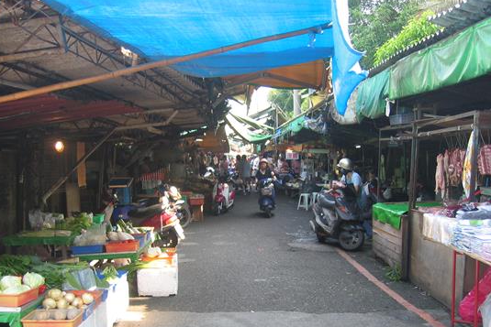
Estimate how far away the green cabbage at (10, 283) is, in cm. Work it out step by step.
Opposite edges: (0, 283), (21, 280)
Real size ~ 21.0 cm
Apparent size = sqrt((21 - 0)**2 + (283 - 280)**2) = 21 px
Focal length ~ 450 px
Distance from the camera = focal length * real size / apparent size = 450 * 21.0 / 21 = 450.0 cm
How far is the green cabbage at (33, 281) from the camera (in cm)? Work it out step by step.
Opposite edges: (22, 280), (44, 280)
Real size ~ 22.7 cm
Apparent size = 44 - 22 = 22 px
Distance from the camera = focal length * real size / apparent size = 450 * 22.7 / 22 = 464.3 cm
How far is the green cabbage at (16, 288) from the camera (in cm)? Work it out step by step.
Opposite edges: (1, 292), (29, 287)
Real size ~ 26.9 cm
Apparent size = sqrt((29 - 1)**2 + (292 - 287)**2) = 28 px
Distance from the camera = focal length * real size / apparent size = 450 * 26.9 / 28 = 432.3 cm
